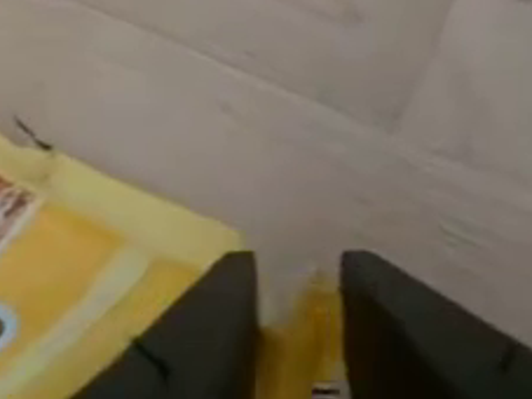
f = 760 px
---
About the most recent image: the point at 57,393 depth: 10 cm
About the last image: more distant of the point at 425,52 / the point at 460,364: the point at 425,52
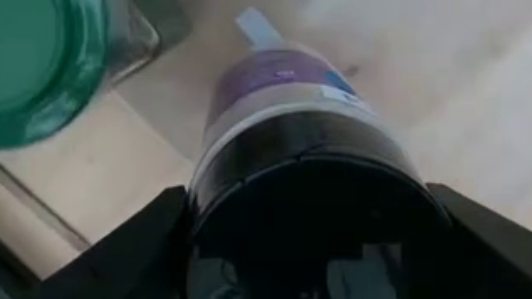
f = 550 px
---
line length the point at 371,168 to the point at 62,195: 16 cm
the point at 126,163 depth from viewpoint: 21 cm
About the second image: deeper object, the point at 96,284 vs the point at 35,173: the point at 35,173
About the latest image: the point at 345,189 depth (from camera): 8 cm
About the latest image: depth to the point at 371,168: 8 cm
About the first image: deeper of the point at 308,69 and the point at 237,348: the point at 308,69
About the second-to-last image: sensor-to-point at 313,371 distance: 14 cm
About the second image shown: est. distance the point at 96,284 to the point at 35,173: 15 cm
